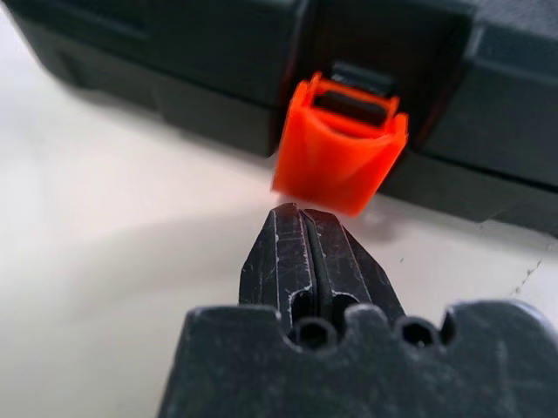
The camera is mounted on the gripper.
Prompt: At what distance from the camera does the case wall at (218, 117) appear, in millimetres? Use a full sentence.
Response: The distance from the camera to the case wall at (218, 117) is 106 mm.

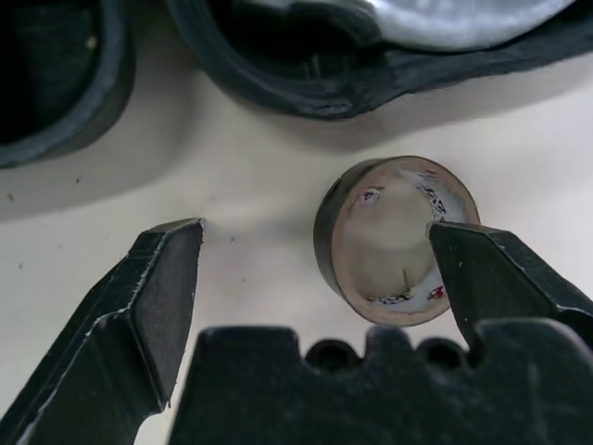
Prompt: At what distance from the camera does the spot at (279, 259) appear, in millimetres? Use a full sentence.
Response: The distance from the camera to the spot at (279, 259) is 113 mm.

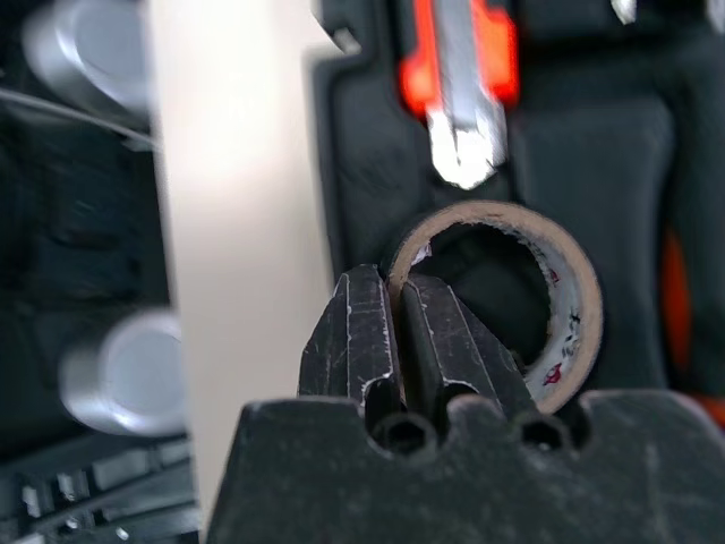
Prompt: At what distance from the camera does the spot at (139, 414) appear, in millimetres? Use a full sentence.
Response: The distance from the camera to the spot at (139, 414) is 289 mm.

